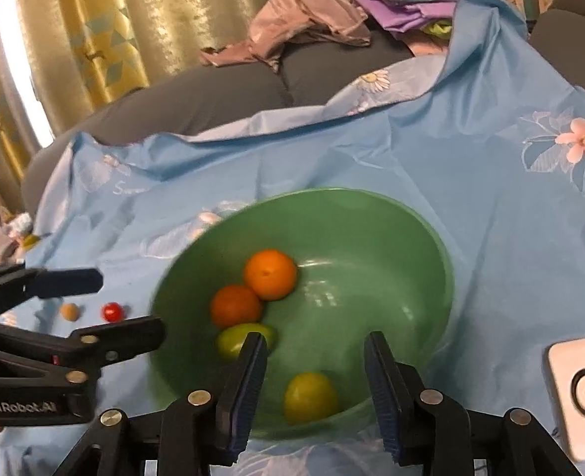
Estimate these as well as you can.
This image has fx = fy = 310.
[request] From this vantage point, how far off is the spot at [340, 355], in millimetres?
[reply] I'd estimate 215 millimetres.
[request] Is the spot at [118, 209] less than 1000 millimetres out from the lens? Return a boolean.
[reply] True
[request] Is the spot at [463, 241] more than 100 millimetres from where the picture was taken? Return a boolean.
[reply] True
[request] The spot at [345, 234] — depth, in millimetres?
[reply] Roughly 263 millimetres from the viewpoint.
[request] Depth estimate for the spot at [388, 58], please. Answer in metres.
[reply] I'd estimate 0.532 metres.
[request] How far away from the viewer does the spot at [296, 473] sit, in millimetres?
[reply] Somewhere near 152 millimetres.
